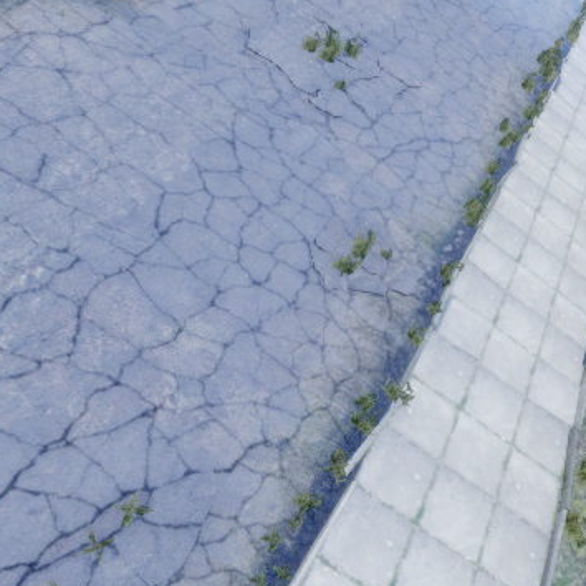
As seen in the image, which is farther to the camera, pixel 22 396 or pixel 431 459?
pixel 431 459

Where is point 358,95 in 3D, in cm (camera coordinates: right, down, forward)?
(147, -417, 1148)

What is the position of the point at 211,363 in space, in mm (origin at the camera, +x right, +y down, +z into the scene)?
(-987, 915, 6959)

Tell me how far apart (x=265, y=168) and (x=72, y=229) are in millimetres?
3253

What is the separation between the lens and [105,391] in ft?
20.9

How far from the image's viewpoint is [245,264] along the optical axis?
8.02m

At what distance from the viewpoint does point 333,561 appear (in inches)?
235

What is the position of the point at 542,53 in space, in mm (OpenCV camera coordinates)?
(7721, -7366, 15779)

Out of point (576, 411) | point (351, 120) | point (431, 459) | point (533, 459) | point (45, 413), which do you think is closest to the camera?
point (45, 413)

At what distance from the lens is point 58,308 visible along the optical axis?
679cm

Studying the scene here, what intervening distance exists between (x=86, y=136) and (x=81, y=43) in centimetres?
206

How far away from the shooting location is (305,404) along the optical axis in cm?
701

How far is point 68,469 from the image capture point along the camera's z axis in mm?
5822

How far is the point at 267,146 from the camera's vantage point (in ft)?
31.5

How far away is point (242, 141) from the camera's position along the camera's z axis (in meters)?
9.47

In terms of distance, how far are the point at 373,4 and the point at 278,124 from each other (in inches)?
250

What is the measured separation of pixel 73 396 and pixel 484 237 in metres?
7.67

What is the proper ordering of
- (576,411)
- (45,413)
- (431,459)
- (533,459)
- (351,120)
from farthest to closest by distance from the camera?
(351,120)
(576,411)
(533,459)
(431,459)
(45,413)

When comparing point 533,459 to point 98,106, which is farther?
point 98,106

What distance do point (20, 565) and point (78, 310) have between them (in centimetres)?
281

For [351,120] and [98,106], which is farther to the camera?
[351,120]

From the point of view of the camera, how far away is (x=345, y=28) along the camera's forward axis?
1268 cm

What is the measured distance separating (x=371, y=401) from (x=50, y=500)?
12.3 feet
